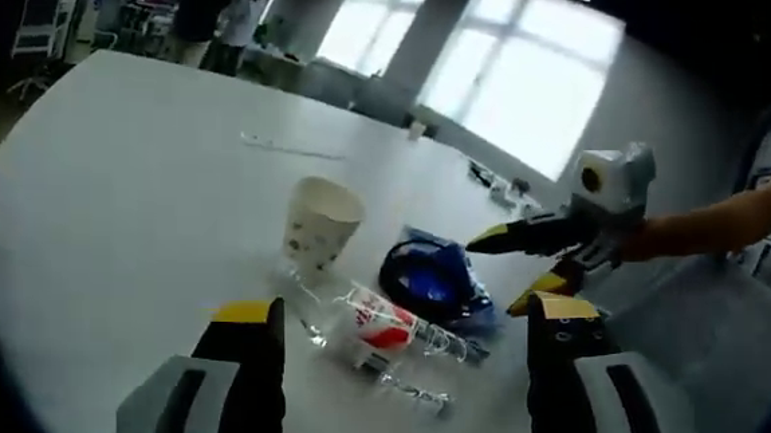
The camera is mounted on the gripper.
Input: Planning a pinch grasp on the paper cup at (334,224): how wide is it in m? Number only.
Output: 0.057
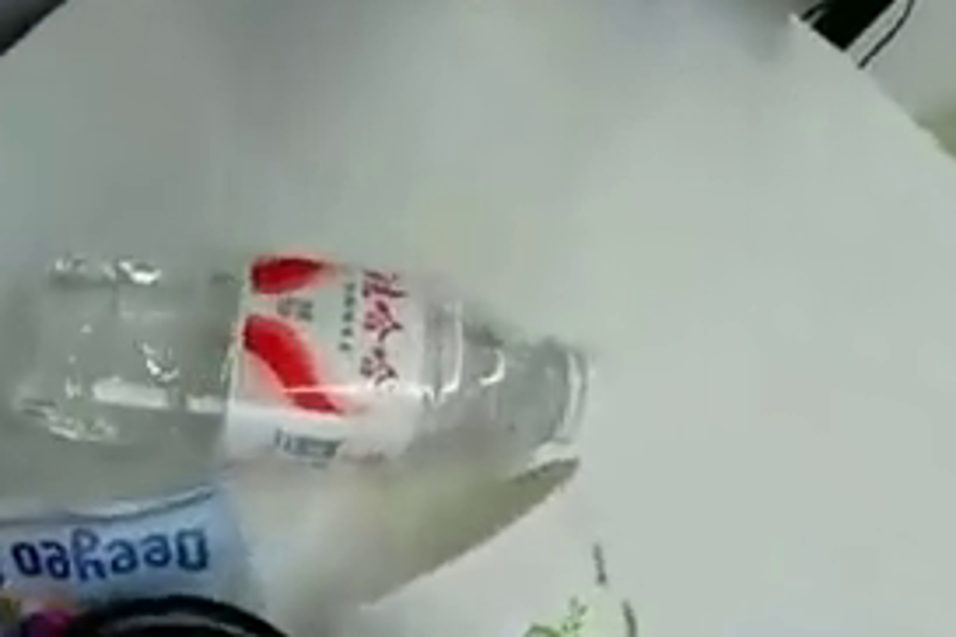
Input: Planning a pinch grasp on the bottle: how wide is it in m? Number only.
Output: 0.051
